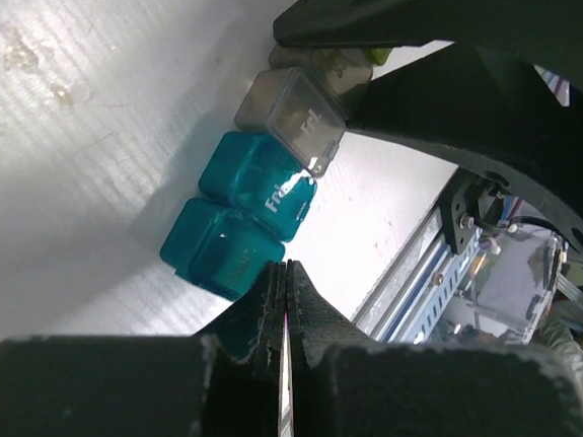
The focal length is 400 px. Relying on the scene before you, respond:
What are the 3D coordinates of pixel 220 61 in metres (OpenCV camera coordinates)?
(-0.026, -0.057, 0.143)

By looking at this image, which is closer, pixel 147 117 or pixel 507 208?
pixel 147 117

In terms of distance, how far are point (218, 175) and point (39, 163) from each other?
0.178 feet

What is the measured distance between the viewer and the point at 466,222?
0.34 m

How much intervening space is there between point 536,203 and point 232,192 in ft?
0.32

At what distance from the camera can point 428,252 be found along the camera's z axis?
1.062ft

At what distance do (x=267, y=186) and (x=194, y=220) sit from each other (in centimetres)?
2.8

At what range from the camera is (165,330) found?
0.15 metres

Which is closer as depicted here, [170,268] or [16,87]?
[16,87]

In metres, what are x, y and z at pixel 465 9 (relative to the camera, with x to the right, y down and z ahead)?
(0.038, -0.046, 0.088)

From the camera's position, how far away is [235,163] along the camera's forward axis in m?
0.14

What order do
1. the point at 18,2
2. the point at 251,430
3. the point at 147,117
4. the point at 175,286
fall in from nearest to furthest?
the point at 251,430 < the point at 18,2 < the point at 147,117 < the point at 175,286

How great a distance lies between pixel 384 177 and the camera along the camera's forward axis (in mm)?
242

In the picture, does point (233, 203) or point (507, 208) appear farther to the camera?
point (507, 208)

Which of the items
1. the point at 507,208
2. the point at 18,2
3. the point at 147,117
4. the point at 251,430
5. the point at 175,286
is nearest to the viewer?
the point at 251,430

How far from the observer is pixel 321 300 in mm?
101

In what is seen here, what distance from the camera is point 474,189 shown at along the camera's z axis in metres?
0.34

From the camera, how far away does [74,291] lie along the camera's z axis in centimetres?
12.3

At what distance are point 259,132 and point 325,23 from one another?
0.04 m

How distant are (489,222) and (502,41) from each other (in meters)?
0.32

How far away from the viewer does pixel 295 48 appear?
0.14 metres

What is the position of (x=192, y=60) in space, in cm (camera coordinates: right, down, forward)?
(-3.4, -5.4, 13.5)
